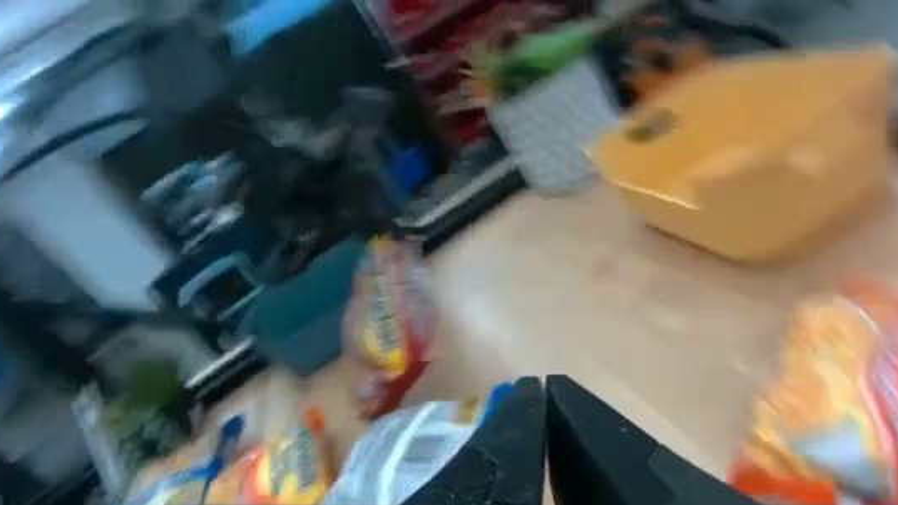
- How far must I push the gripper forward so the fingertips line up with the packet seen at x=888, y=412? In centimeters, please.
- About 6.9 centimeters
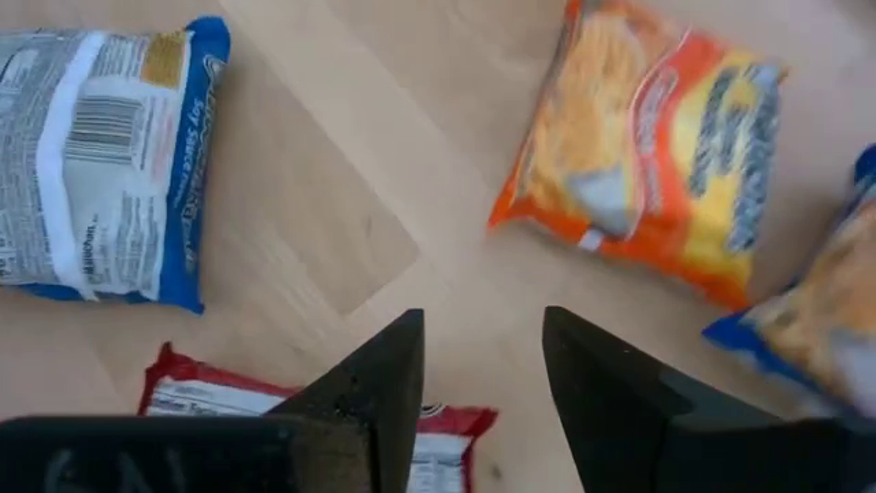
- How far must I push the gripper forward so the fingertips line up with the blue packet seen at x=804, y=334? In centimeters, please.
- About 3.7 centimeters
